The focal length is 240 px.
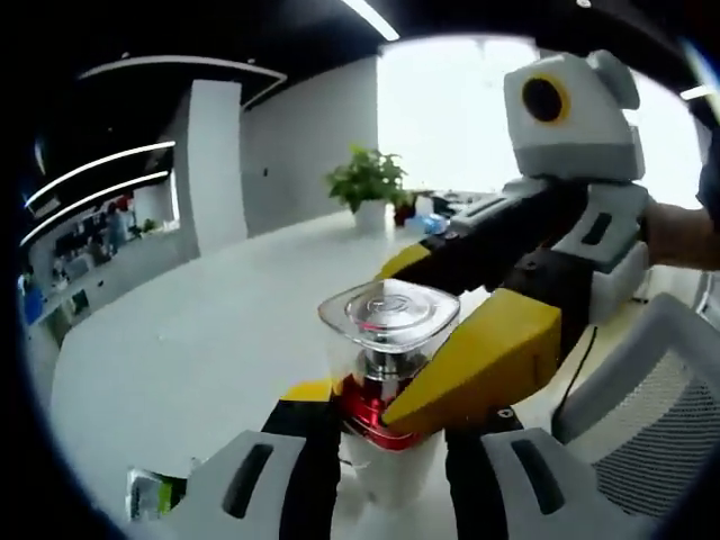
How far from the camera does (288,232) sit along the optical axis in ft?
3.572

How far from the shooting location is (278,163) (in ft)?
8.096

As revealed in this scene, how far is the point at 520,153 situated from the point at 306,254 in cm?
67.7

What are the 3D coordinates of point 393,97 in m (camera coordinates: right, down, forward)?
(0.100, -1.795, 1.888)

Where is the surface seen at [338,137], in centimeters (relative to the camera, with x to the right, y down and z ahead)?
(-48.2, -148.6, 220.4)

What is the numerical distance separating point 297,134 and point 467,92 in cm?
190.1

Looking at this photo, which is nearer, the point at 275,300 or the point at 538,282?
the point at 538,282

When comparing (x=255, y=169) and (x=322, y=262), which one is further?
(x=255, y=169)

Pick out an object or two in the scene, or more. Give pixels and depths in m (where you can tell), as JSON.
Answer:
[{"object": "bottle", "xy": [383, 365], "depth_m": 0.066}, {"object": "green packet", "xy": [152, 491]}]

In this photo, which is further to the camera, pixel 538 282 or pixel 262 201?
pixel 262 201

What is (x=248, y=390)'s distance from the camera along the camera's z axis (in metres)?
0.224

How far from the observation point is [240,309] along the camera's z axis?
0.401 metres

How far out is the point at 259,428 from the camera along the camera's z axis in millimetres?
179

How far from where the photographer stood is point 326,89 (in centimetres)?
199.6

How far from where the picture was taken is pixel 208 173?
182.3 centimetres

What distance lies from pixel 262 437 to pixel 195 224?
2.684 metres

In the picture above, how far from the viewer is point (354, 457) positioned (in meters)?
0.087

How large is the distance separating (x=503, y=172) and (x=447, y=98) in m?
0.900
